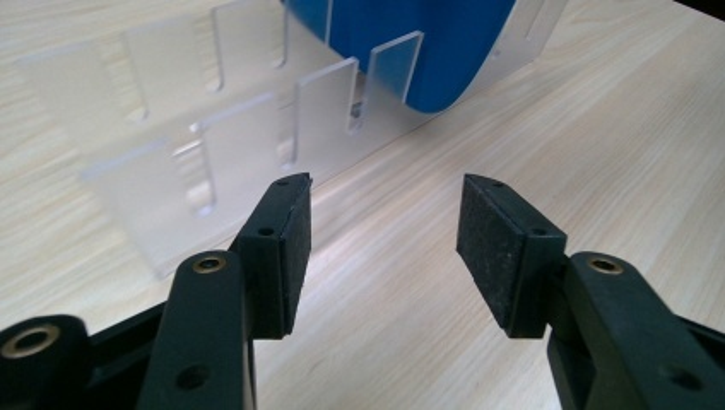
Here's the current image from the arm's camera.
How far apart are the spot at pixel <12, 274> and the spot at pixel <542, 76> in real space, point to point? 33.4 centimetres.
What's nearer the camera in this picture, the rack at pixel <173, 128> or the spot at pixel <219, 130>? The spot at pixel <219, 130>.
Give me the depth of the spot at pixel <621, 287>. 6.5 centimetres.
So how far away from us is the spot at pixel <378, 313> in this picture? 16.0 centimetres.
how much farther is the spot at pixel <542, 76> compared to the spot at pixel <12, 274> 12.2 centimetres.
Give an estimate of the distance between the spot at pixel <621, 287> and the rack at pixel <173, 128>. 20.0 centimetres.
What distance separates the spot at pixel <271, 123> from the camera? 14.1 centimetres.
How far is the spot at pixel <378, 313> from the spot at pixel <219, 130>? 9.7 centimetres.
